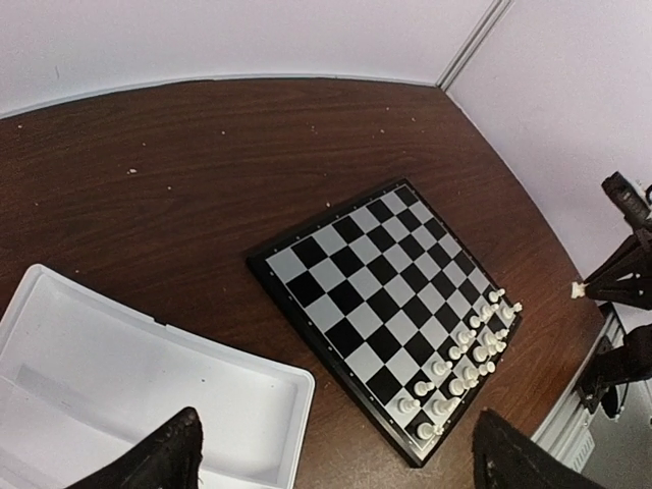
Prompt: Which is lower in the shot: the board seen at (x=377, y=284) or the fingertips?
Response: the fingertips

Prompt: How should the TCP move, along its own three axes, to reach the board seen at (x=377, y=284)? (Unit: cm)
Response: 4.3 right, 10.4 down, 27.5 forward

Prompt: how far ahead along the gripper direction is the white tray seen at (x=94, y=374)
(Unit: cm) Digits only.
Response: 11.0

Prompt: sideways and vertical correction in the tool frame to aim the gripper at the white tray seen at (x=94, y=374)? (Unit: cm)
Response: 21.6 left, 10.9 down

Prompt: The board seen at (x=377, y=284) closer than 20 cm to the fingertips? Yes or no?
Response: no

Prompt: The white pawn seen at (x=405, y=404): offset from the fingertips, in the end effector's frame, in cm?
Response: 6.8 right, 18.1 down, 16.4 forward

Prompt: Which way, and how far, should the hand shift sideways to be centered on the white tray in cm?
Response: 21.6 left

